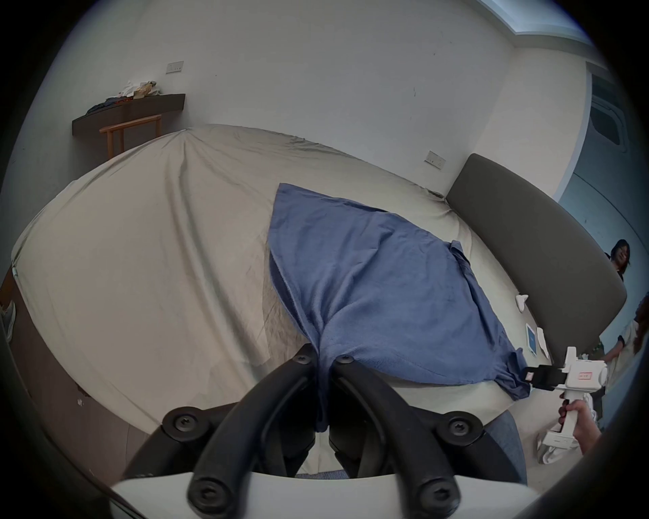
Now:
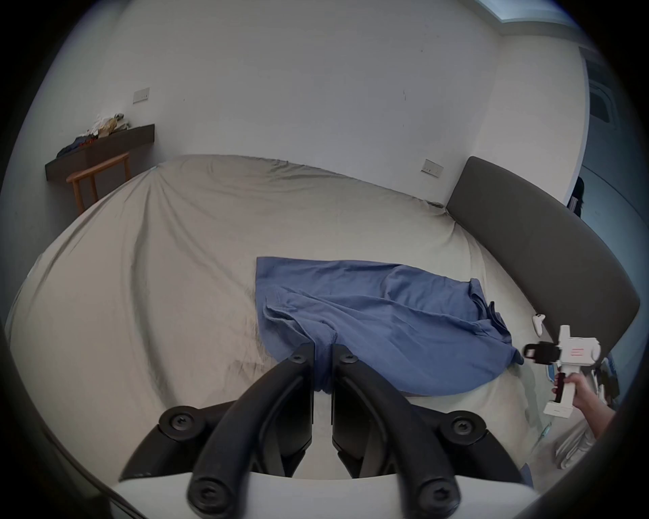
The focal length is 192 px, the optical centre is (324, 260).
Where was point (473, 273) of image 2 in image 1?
[457, 239]
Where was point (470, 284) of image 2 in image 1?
[451, 243]
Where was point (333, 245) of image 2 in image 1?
[336, 192]
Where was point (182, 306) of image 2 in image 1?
[218, 203]
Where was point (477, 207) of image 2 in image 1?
[473, 198]
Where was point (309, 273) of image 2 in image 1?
[316, 200]
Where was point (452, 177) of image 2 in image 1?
[453, 170]
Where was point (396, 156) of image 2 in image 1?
[402, 145]
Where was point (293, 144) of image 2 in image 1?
[311, 124]
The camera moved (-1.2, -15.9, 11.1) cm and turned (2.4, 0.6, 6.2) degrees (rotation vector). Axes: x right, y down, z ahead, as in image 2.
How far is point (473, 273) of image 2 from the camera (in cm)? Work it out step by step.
Match in image 1: (457, 239)
Lens distortion: too large to triangulate
Depth ≈ 59.7 cm
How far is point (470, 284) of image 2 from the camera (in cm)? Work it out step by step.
Match in image 1: (451, 243)
Lens distortion: too large to triangulate
Depth ≈ 48.1 cm
